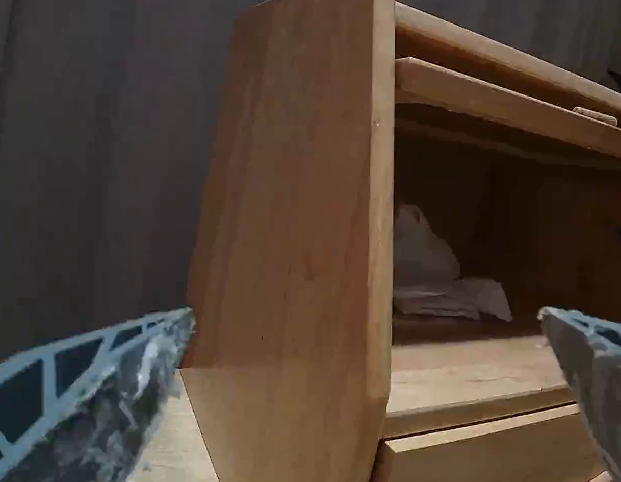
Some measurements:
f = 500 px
Query: depth from camera for point column 583, row 213
A. 53.6 cm B. 13.1 cm C. 26.5 cm
Result: A
Query: between point column 512, row 356 and point column 92, row 282 which is further from camera
A. point column 92, row 282 B. point column 512, row 356
Result: A
Query: Which one is closer up, point column 106, row 134 or point column 459, row 66?
A. point column 459, row 66 B. point column 106, row 134
Result: A
